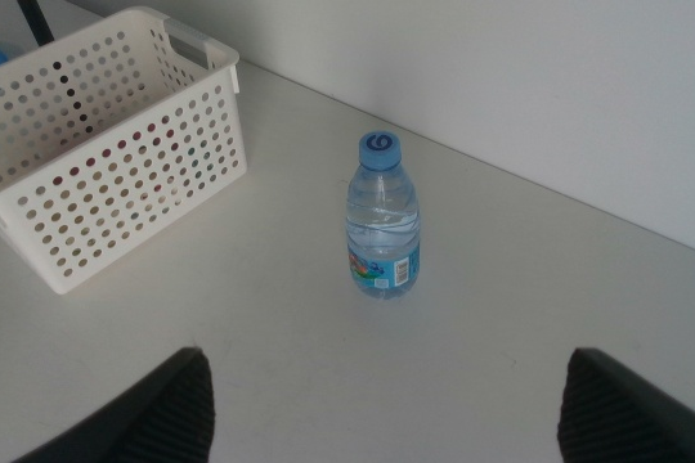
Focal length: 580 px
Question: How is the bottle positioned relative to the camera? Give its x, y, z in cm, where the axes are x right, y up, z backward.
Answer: 1.9, 2.4, -46.1

